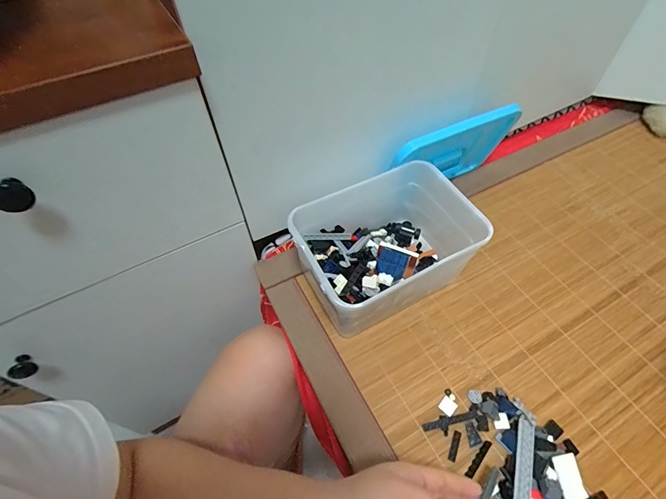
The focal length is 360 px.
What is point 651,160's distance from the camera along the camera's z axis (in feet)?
2.21

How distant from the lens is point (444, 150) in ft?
1.74

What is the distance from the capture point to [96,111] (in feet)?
1.03

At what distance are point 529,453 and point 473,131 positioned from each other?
0.41 meters

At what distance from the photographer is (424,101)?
486 millimetres

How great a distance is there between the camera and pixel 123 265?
42.4 cm

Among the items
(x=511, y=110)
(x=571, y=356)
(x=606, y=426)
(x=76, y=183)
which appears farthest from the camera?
(x=511, y=110)

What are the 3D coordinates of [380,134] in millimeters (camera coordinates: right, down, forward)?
(66, -158, 491)

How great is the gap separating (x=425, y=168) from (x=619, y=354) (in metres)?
0.34

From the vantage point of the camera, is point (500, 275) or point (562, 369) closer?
point (562, 369)

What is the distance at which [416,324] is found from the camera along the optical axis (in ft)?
1.58

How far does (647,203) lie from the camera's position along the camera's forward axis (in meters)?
0.61

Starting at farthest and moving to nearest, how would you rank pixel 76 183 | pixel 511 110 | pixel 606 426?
pixel 511 110, pixel 606 426, pixel 76 183

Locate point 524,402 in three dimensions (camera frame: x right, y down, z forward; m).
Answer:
(0.225, 0.180, 0.421)

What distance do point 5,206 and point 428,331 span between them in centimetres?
46.9

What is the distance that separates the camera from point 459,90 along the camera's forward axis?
49.7 centimetres

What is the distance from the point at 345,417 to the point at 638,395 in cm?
35.0

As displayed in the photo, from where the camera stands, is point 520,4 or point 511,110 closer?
point 520,4

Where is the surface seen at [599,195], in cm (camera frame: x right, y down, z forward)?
(46.0, -9.3, 61.7)

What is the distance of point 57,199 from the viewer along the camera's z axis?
0.34 meters

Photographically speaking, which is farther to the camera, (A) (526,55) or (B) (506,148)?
(B) (506,148)

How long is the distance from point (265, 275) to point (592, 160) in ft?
2.09

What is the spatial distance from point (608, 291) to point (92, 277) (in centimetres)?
67.8
